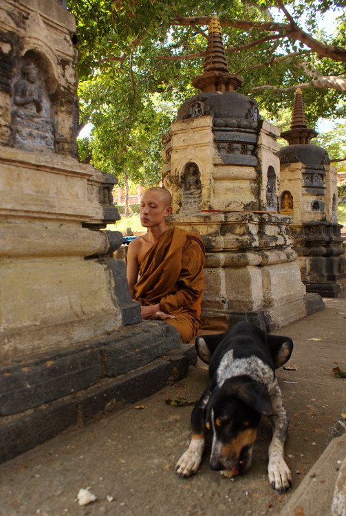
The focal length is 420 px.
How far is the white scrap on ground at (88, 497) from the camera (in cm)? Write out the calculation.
Endpoints: (76, 497), (96, 497)
Physical size ~ 7.9 cm
Size in pixels = 96 - 76 = 20 px
Depth = focal length * physical size / size in pixels = 420 * 7.9 / 20 = 165.9 cm
